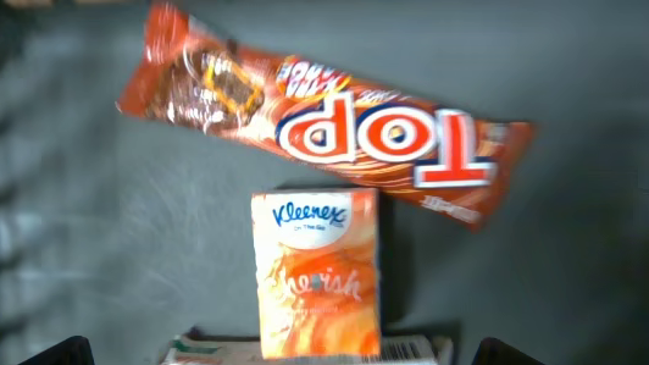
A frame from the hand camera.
Before I do anything, I need to know how wide the orange box is.

roughly 2.0 inches

Please determine how far apart the orange box @ (315, 226) and the red snack bar @ (284, 104) are.

roughly 2.1 inches

